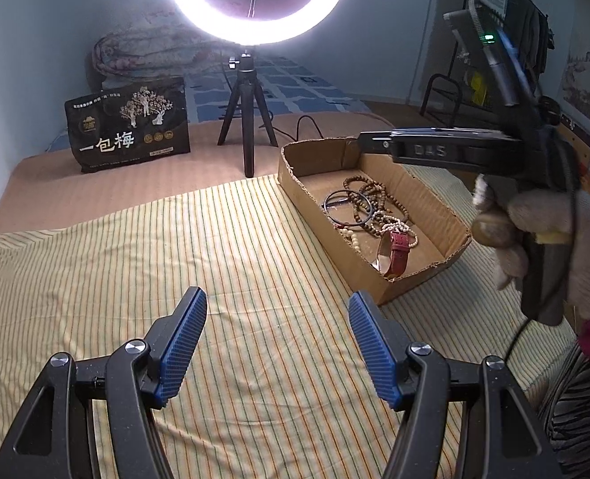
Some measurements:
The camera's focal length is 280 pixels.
Q1. Checking: how far is the point at (x=221, y=420) from my camera right now? (Unit: centimeters)
A1. 19.8 cm

Q2. Is the point at (x=458, y=227) or the point at (x=281, y=408) the nearer one?
A2. The point at (x=281, y=408)

Q3. Say the depth of the point at (x=479, y=106). (Unit: centimeters)
A3. 163.6 cm

Q4. The point at (x=261, y=56) to the point at (x=265, y=62), how far? (Unit: centimeters)
A4. 24.7 cm

Q5. Distance from camera to the point at (x=265, y=62) minus distance to the point at (x=272, y=326): what is it? (Unit: centimeters)
A5. 94.3 cm

Q6. Is the gap between the camera and the point at (x=261, y=56) smaller than 290 cm?
A6. Yep

